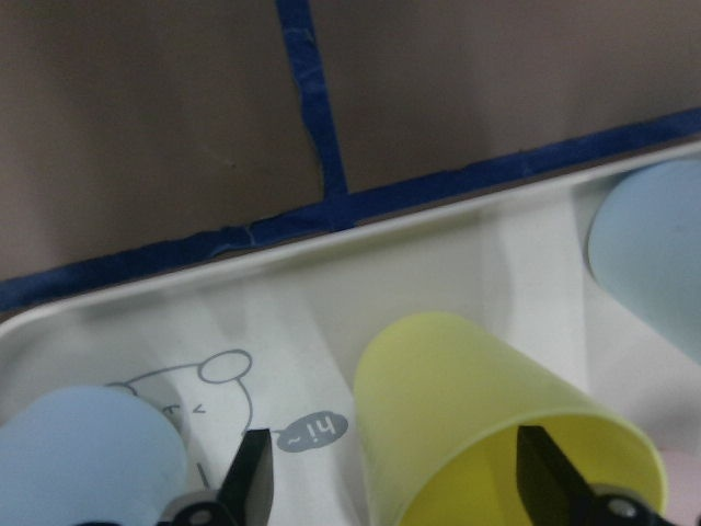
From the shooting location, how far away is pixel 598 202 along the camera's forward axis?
195 mm

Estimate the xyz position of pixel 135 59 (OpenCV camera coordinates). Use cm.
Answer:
(-6.5, -6.1, 15.1)

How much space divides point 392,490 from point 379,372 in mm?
50

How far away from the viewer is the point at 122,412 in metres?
0.164

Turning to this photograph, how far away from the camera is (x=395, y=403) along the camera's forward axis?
15.2 cm

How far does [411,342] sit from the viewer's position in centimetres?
17.5

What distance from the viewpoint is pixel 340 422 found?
202 millimetres

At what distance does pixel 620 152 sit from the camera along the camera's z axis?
0.637 ft

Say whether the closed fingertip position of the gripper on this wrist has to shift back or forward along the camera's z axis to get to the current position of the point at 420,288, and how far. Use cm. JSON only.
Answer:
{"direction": "forward", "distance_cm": 3.1}

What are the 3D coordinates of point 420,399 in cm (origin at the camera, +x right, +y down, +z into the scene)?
(1.9, 3.9, 14.6)

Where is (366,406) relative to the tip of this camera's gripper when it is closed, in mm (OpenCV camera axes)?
(-8, -10, 9)

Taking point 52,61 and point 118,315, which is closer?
point 52,61

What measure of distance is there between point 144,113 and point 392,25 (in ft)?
0.272

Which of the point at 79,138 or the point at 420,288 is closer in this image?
the point at 79,138

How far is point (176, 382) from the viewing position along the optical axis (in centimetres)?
18.1

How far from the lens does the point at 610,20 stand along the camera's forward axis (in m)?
0.178

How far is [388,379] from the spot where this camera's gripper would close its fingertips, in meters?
0.021

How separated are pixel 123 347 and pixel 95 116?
0.250 ft

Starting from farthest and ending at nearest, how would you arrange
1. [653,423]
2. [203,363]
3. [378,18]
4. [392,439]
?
[653,423]
[203,363]
[378,18]
[392,439]

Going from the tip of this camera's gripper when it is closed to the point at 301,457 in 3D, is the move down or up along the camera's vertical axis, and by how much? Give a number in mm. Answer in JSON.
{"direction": "down", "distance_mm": 20}

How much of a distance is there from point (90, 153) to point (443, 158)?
0.115m

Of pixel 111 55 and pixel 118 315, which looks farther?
pixel 118 315

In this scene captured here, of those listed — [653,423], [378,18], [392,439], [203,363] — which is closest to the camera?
[392,439]

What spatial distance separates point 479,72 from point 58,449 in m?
0.174

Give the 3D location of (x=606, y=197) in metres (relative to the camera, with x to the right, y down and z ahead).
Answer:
(0.097, -0.026, 0.195)

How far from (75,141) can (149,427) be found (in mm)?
93

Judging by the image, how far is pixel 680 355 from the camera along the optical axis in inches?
8.97
